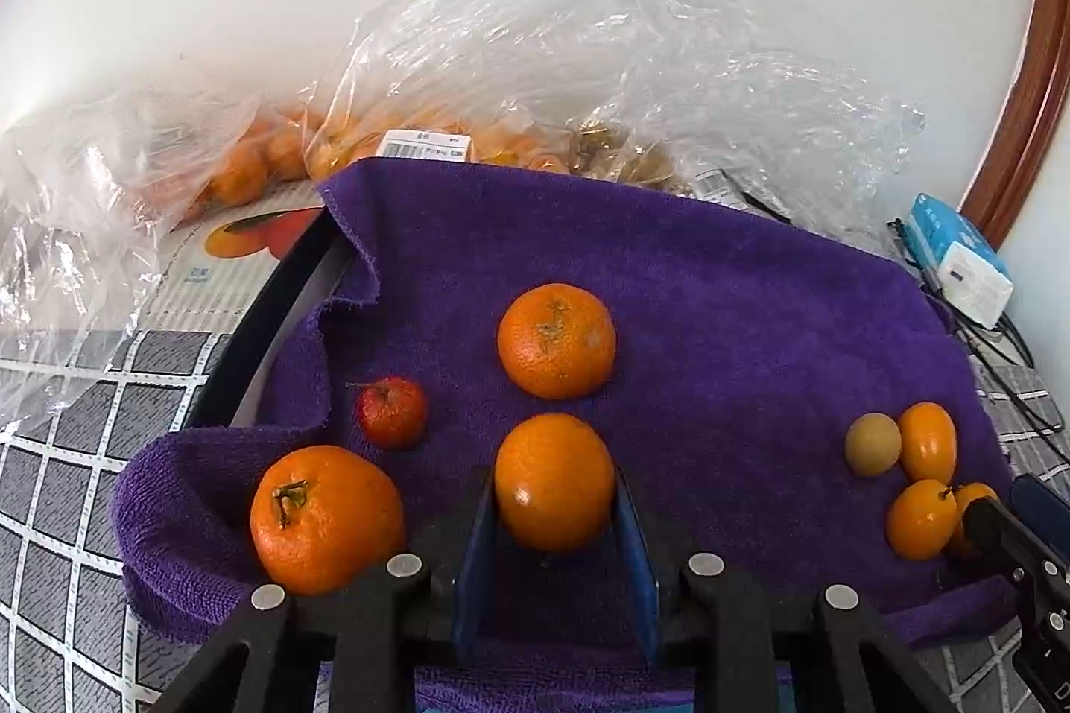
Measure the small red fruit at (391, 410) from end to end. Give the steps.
True span ≈ 2.3 cm
Edge pixels: (391, 376), (391, 450)
Span in pixels = 450 − 376 = 74 px
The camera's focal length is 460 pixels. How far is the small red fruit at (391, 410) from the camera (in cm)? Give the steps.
Depth = focal length × true span ÷ span in pixels = 460 × 2.3 ÷ 74 = 14.3 cm
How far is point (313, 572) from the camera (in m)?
0.085
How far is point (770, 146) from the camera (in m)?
0.277
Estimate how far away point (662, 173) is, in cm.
24.2
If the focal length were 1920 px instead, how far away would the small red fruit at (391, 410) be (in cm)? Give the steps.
Depth = focal length × true span ÷ span in pixels = 1920 × 2.3 ÷ 74 = 59.7 cm
